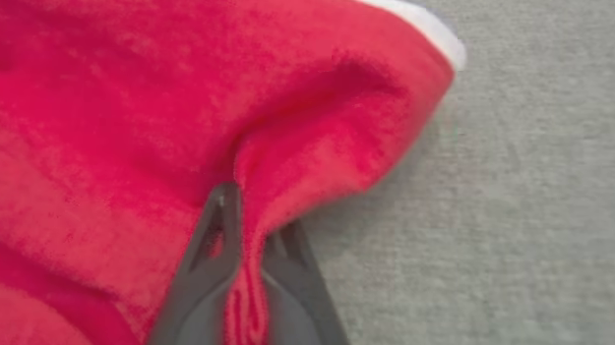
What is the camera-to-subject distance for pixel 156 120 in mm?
105

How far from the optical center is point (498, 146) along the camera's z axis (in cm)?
12.8

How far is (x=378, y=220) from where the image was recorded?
115 millimetres

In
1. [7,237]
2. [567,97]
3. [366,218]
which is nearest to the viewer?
[7,237]

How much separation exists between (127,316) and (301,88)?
56mm

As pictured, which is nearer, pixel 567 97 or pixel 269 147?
pixel 269 147

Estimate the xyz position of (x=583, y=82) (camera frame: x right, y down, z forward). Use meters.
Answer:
(0.075, -0.025, 0.143)

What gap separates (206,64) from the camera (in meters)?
0.101

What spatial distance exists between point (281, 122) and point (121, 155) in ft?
0.125

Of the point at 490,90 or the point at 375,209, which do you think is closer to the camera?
the point at 375,209

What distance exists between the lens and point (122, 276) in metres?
0.092

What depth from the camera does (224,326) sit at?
0.072m

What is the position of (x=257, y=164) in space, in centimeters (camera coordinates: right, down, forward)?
(-1.1, -0.2, 10.1)

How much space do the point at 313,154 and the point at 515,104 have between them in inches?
2.72

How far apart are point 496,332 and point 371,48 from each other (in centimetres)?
6.1

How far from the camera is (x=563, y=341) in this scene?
0.100 meters

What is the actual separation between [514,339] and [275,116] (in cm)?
6.3

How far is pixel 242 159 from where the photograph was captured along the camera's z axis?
101mm

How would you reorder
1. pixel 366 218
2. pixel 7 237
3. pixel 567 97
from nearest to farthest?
pixel 7 237
pixel 366 218
pixel 567 97

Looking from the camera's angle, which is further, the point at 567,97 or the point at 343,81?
the point at 567,97

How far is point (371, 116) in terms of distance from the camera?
0.102 meters

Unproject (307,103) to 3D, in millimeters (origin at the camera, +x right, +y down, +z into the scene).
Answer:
(0, -15, 102)

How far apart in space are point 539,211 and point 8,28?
0.427ft
